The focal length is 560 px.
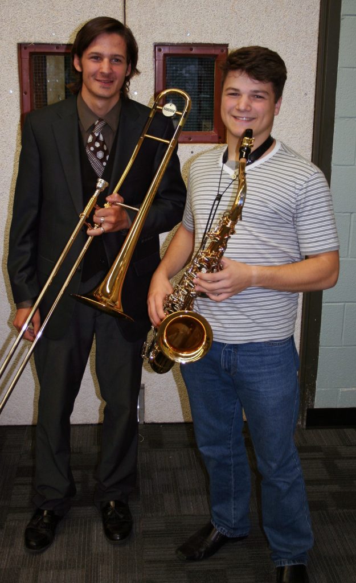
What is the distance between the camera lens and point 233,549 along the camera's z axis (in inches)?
87.7

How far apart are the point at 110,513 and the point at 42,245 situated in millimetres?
1141

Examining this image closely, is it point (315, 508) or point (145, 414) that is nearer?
point (315, 508)

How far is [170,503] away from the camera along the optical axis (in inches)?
99.1

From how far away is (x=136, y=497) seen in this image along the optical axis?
2566 millimetres

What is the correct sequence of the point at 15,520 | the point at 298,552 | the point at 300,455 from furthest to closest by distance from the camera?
the point at 300,455, the point at 15,520, the point at 298,552

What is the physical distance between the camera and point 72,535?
7.57ft

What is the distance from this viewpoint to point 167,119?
2225mm

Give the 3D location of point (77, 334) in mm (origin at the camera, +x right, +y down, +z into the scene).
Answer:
(-396, 170, 2215)

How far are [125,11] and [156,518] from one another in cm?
238

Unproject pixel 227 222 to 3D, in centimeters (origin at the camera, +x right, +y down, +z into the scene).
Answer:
(15, -21, 169)

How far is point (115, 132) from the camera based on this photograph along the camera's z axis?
2131 millimetres

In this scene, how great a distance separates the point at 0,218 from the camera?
2957 mm

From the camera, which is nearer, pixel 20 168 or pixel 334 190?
pixel 20 168

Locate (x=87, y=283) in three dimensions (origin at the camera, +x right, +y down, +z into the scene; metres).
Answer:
(-0.35, -0.03, 2.14)

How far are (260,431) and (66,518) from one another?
1.06m

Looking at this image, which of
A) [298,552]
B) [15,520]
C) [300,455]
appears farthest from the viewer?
[300,455]

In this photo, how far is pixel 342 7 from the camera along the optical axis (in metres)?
2.75

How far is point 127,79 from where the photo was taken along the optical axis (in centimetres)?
219

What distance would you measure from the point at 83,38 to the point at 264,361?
131cm

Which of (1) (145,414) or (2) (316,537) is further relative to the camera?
(1) (145,414)

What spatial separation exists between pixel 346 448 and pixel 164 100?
80.9 inches

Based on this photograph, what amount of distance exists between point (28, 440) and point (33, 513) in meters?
0.72
